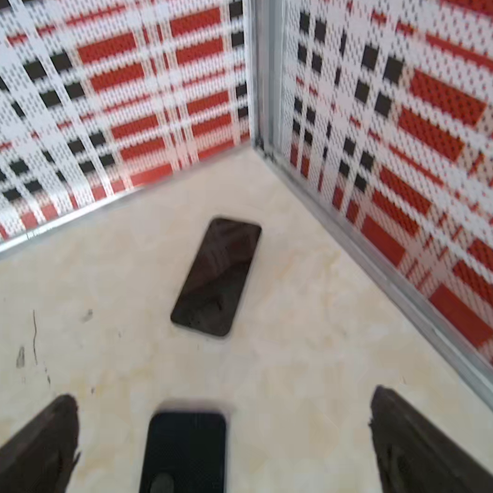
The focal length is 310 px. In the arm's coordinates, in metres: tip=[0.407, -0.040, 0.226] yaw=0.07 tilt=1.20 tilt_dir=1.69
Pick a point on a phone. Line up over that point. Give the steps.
Phone: pixel (214, 276)
Where the gripper would land: (257, 491)
Error right in the image: about -0.032 m
Error up in the image: about 0.180 m
Image right, in the arm's axes = (cos(yaw), sin(yaw)) = (cos(0.07), sin(0.07)) = (0.998, 0.070)
Image up, in the arm's axes = (-sin(yaw), cos(yaw)) = (-0.070, 0.998)
Move = error right * image right + error up * image up = -0.032 * (0.998, 0.070) + 0.180 * (-0.070, 0.998) = (-0.045, 0.177) m
Target = tip + move = (0.407, -0.040) + (-0.045, 0.177) = (0.362, 0.137) m
Distance to move = sqrt((-0.045)^2 + 0.177^2) = 0.183 m
Already lined up (within 0.02 m)? 0.183 >= 0.02, so no
